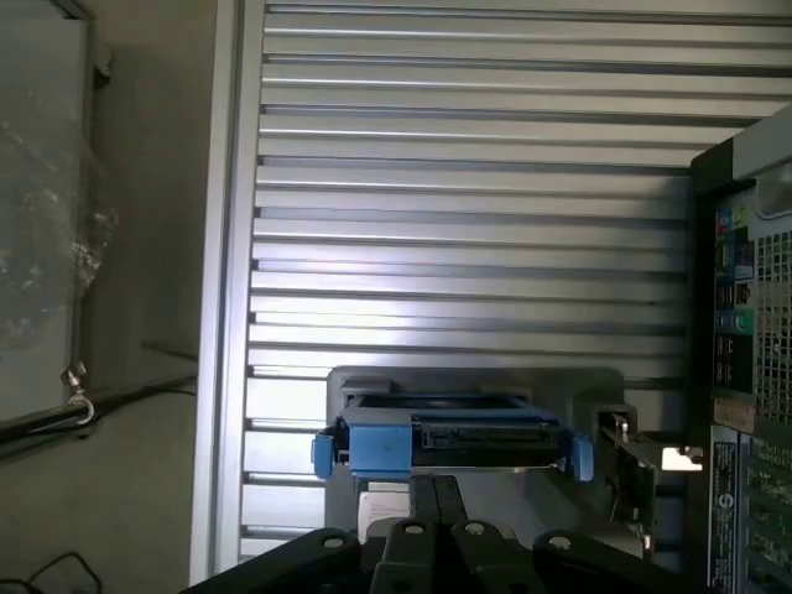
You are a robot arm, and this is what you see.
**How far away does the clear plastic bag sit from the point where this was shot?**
1066 mm

